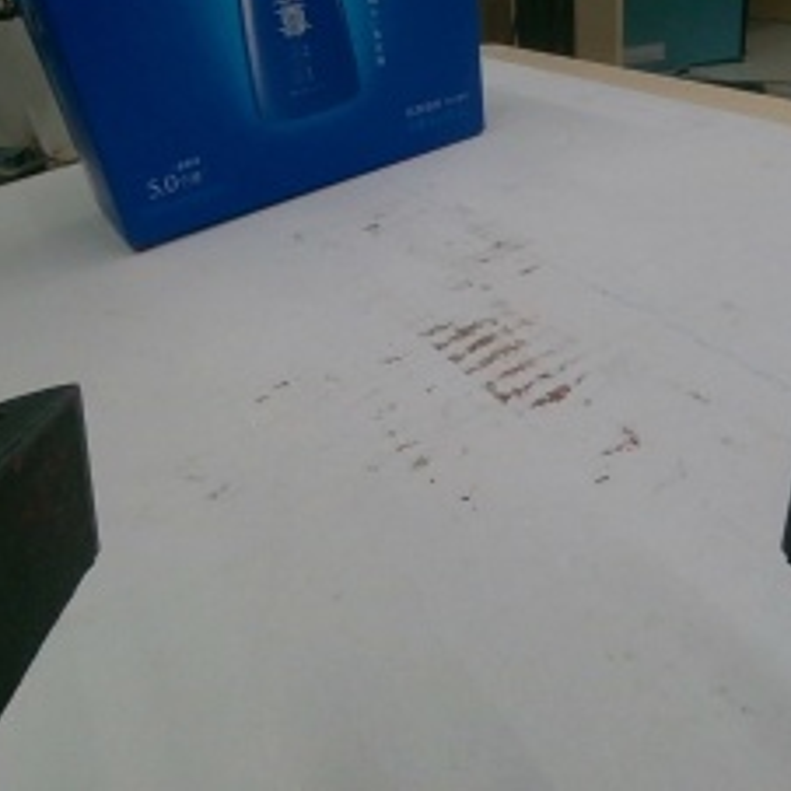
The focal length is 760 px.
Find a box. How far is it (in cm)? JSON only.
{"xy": [260, 71], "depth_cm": 42.1}
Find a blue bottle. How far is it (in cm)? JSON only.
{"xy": [295, 29], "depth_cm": 41.9}
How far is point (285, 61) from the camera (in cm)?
42.4
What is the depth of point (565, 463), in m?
0.238
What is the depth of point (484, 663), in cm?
18.5
